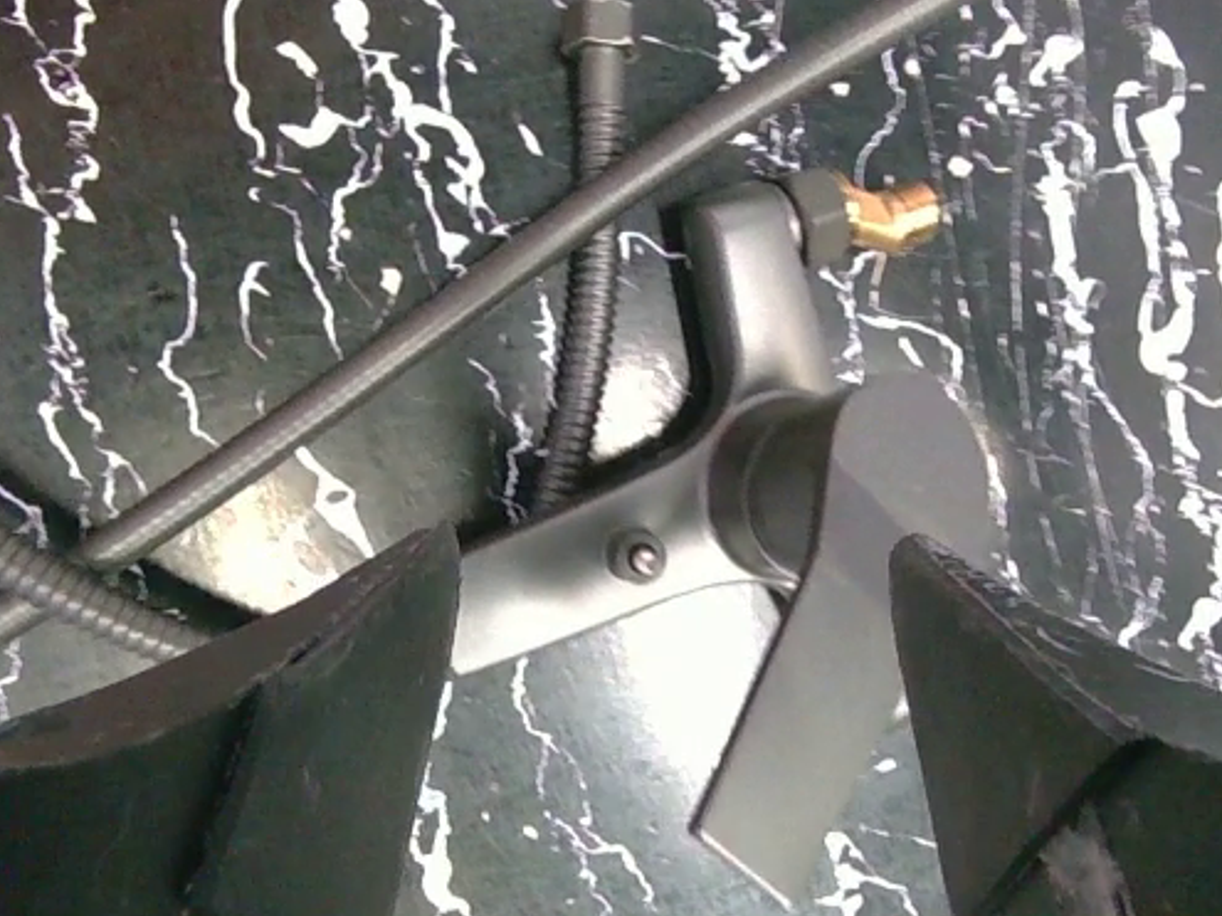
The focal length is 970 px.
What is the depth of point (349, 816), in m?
0.102
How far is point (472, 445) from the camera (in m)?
0.292
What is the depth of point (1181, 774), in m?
0.065
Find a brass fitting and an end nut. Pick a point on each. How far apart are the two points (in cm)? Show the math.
Brass fitting: pixel (897, 220), depth ≈ 29.5 cm
End nut: pixel (601, 18), depth ≈ 27.3 cm
Gap in the image plane ≈ 10.3 cm
Depth gap = 29.5 - 27.3 = 2.2 cm
Distance = sqrt(gap in the image plane^2 + depth gap^2) = sqrt(10.3^2 + 2.2^2) = 10.5 cm
